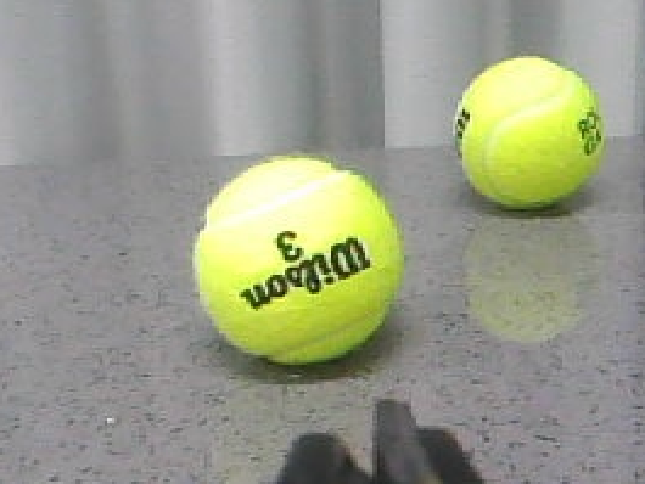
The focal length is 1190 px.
[request] Depth to the spot at 624,237, please. I need it in cm.
[reply] 50.1
[request] Need to know if the spot at 322,424 is further from the camera than the spot at 441,278.
[reply] no
[request] Guess how far the spot at 451,154 is from the lens. I need it in cm.
[reply] 64.9
[request] Quick sanity check: the spot at 322,288 more than 20 centimetres out from the camera?
[reply] yes
[request] Kindly provide the distance between the spot at 322,288 and the spot at 76,86. I need it in cm.
[reply] 35.5
[request] How much distance separates the camera from the spot at 76,86 in cm?
[reply] 67.6
[request] Depth of the spot at 234,254 from the viewer in cm?
[reply] 37.1
[request] Now find how far the spot at 624,237 is from the spot at 441,278. I need it in cm.
[reply] 8.9
